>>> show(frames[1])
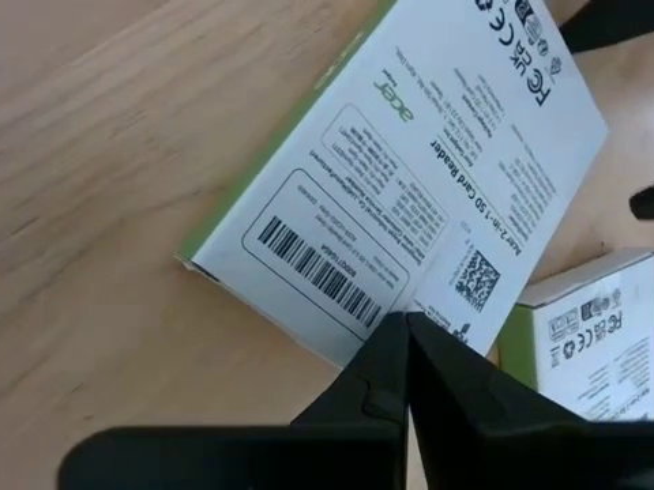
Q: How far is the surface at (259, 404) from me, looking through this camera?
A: 93 millimetres
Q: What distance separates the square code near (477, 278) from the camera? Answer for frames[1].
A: 114 millimetres
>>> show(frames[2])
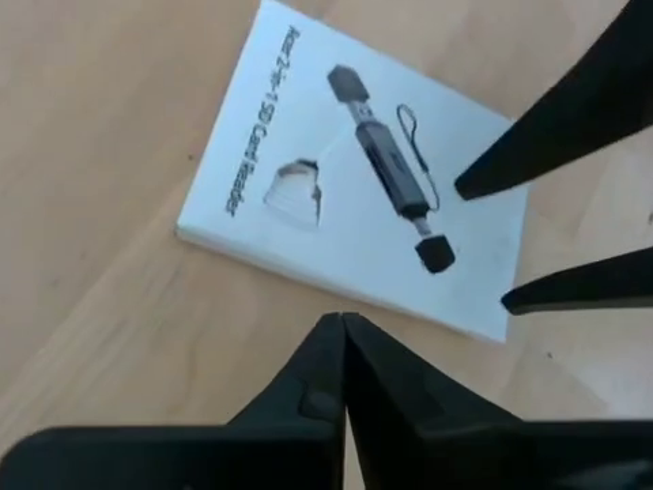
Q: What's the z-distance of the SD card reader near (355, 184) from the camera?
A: 143 millimetres
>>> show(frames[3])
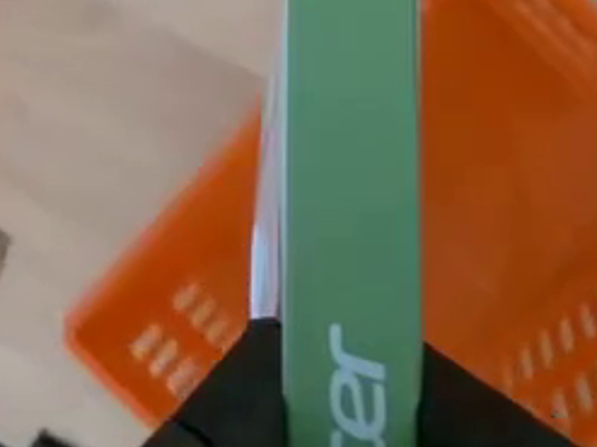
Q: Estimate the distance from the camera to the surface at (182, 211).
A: 204 millimetres
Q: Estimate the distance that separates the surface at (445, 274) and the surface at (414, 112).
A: 154 millimetres
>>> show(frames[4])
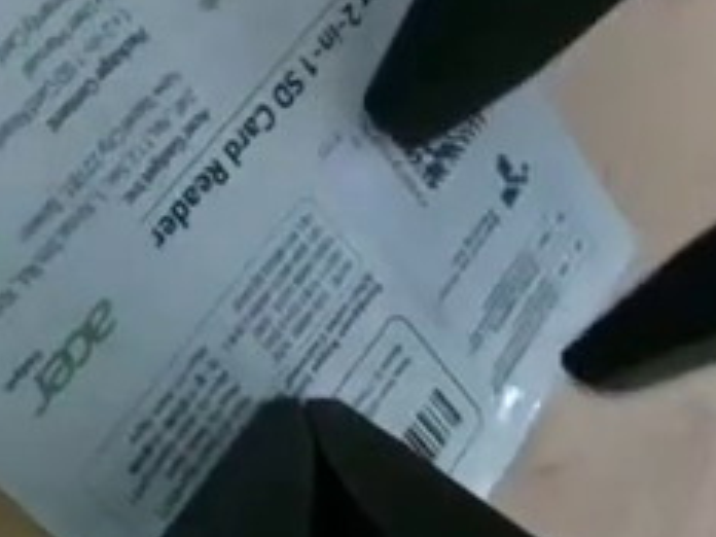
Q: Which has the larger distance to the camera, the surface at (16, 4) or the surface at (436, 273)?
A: The surface at (436, 273)
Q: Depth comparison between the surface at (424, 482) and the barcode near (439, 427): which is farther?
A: The barcode near (439, 427)
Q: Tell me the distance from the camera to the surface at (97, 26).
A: 94 millimetres
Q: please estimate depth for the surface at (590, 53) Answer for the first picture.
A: 132 millimetres
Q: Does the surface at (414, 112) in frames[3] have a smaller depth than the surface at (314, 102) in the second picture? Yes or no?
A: Yes
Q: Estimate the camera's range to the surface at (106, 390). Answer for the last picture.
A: 95 millimetres
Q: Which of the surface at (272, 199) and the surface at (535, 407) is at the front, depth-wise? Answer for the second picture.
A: The surface at (272, 199)
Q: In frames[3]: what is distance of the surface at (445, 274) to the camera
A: 239 millimetres
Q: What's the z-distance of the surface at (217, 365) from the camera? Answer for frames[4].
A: 102 millimetres
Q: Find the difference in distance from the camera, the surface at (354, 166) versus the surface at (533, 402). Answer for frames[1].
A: 34 millimetres
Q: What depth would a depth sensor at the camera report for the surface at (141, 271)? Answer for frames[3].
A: 216 millimetres
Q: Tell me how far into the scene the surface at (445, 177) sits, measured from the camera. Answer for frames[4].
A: 124 millimetres
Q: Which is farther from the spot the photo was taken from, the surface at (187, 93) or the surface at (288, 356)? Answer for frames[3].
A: The surface at (187, 93)
